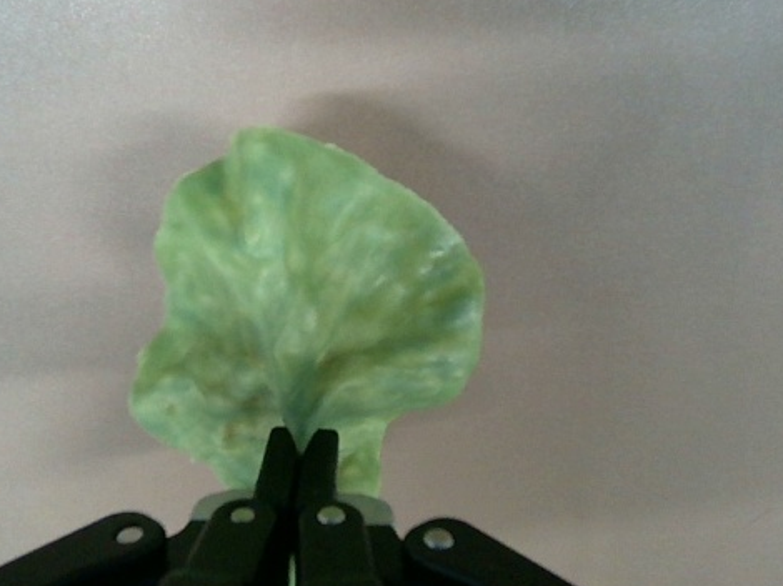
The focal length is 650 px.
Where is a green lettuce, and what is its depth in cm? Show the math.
Position in the image: (325, 292)
Edge pixels: (203, 460), (390, 180)
Apparent size = sqrt((390 - 203)**2 + (460 - 180)**2) = 337 px
Actual size ~ 8.3 cm
Depth = focal length * actual size / apparent size = 650 * 8.3 / 337 = 16.0 cm
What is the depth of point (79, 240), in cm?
21.5
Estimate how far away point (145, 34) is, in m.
0.19
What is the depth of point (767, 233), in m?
0.23
